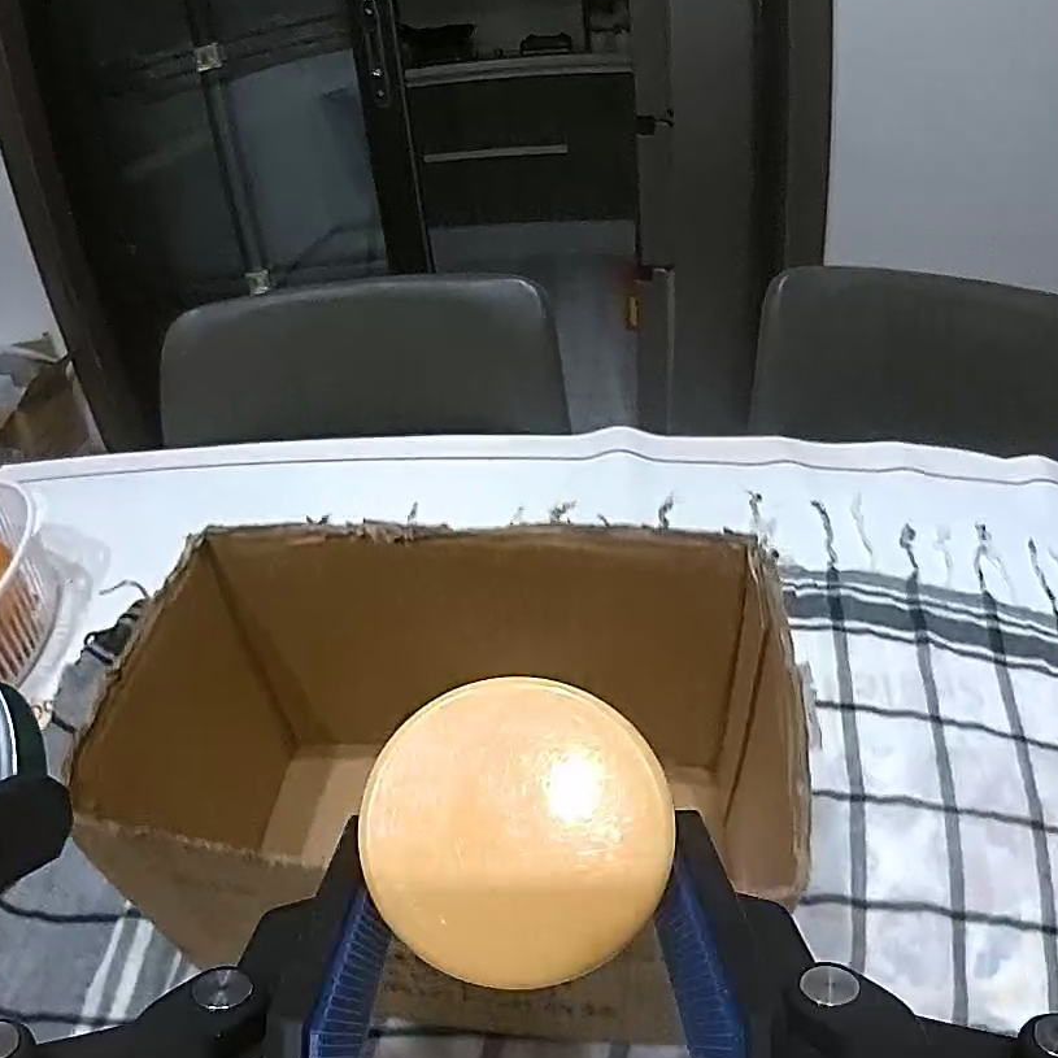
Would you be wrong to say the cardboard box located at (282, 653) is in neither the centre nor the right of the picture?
no
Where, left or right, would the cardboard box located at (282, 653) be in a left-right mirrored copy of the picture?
right
